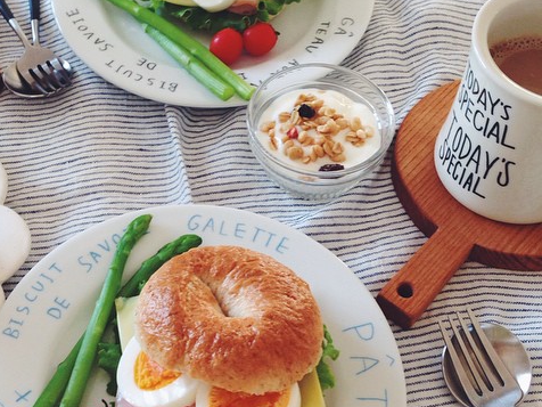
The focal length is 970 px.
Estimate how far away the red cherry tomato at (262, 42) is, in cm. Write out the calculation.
Endpoints: (242, 39), (277, 39)
Actual size ≈ 2.4 cm
Size in pixels = 277 − 242 = 35 px
Depth = focal length × actual size ÷ size in pixels = 970 × 2.4 ÷ 35 = 66.5 cm
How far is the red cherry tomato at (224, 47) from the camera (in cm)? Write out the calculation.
Endpoints: (227, 28), (227, 65)
Actual size ≈ 2.6 cm
Size in pixels = 65 − 28 = 37 px
Depth = focal length × actual size ÷ size in pixels = 970 × 2.6 ÷ 37 = 68.2 cm
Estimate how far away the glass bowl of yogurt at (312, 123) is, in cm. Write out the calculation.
Endpoints: (247, 130), (394, 130)
Actual size ≈ 9.6 cm
Size in pixels = 394 − 247 = 147 px
Depth = focal length × actual size ÷ size in pixels = 970 × 9.6 ÷ 147 = 63.3 cm
